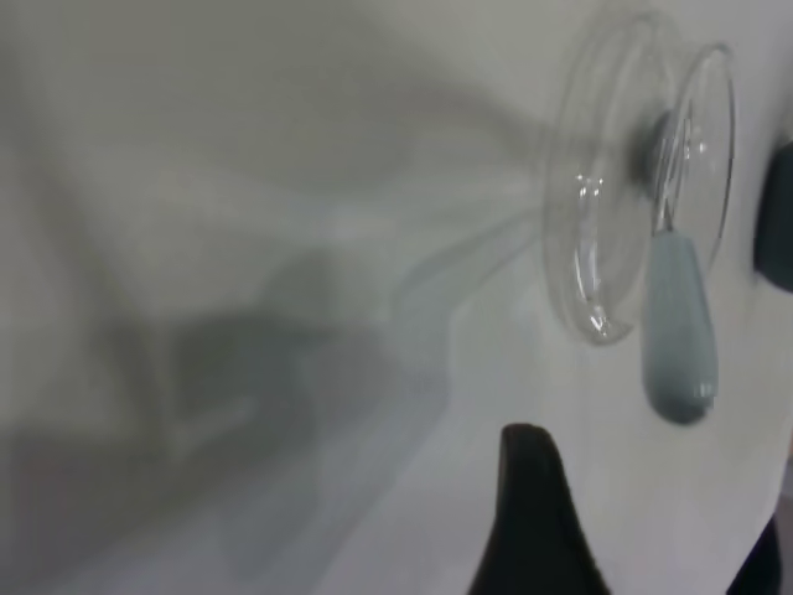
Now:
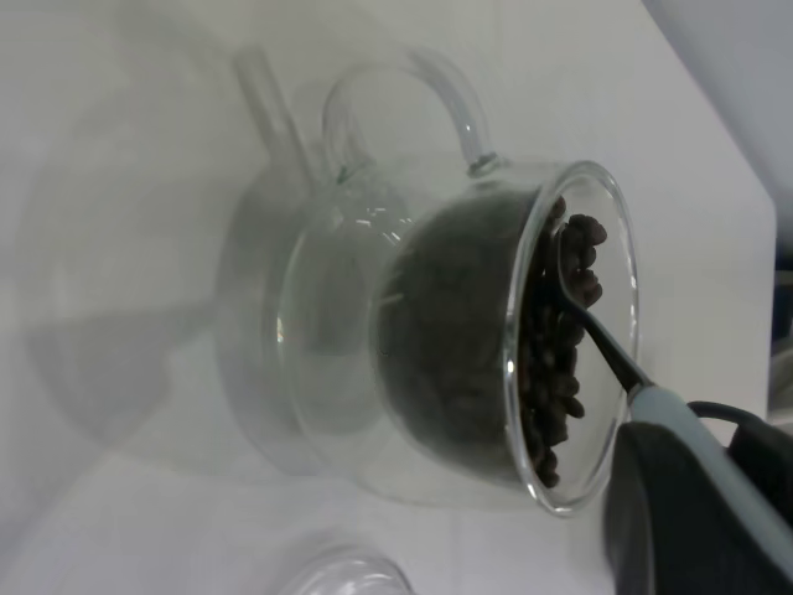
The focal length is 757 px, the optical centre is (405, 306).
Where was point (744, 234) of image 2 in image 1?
out of view
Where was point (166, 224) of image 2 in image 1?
out of view
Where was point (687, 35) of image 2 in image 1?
out of view
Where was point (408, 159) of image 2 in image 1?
out of view
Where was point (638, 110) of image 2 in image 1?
out of view
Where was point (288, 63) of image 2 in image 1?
out of view
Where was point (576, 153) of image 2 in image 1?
out of view
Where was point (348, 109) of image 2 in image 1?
out of view
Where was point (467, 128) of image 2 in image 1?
out of view
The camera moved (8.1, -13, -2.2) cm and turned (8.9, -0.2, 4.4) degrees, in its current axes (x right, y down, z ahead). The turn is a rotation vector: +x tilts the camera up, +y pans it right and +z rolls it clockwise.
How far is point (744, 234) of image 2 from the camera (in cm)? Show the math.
In image 1: out of view, so can't triangulate
Depth ≈ 79.3 cm
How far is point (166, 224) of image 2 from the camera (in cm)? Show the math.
In image 1: out of view, so can't triangulate
Depth ≈ 19.0 cm
